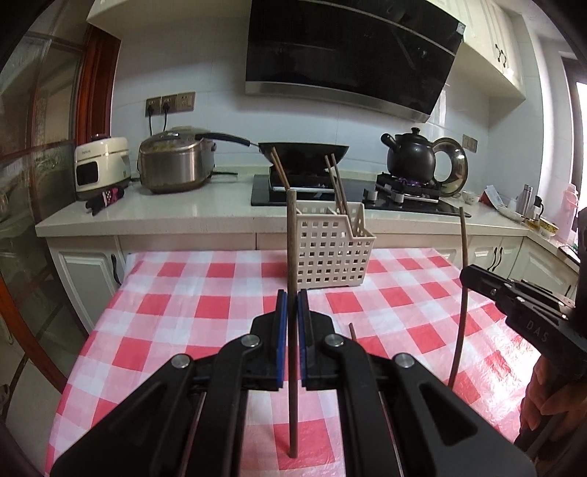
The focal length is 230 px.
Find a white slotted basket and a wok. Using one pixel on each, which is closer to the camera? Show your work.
White slotted basket: at (333, 257), depth ≈ 39.0 cm
Wok: at (298, 156), depth ≈ 65.7 cm
Compare the depths: 39.0 < 65.7
Closer: white slotted basket
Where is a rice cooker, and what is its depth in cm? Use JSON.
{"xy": [105, 171], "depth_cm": 59.1}
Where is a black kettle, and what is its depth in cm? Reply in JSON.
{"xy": [410, 155], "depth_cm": 72.3}
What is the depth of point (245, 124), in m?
0.914
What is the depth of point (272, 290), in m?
0.408
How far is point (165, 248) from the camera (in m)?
0.500
